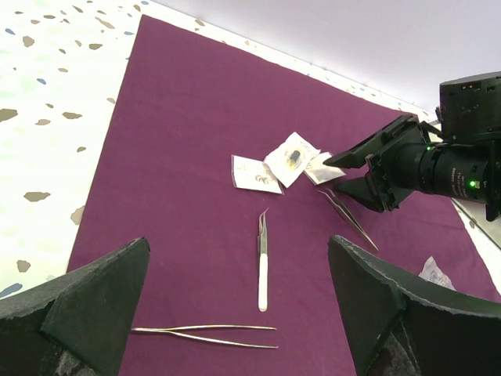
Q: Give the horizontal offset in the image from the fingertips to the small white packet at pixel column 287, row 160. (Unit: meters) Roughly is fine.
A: 0.06 m right
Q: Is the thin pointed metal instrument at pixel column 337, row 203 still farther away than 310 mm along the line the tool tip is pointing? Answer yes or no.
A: No
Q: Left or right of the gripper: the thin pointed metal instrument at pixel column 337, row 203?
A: Right
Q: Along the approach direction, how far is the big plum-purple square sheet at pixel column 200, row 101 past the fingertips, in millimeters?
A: 304 mm
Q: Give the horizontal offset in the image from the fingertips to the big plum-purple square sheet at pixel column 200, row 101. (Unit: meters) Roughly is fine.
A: 0.07 m left
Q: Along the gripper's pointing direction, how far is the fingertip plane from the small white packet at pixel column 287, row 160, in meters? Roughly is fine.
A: 0.24 m
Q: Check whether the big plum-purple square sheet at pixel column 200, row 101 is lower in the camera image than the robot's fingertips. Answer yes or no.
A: No
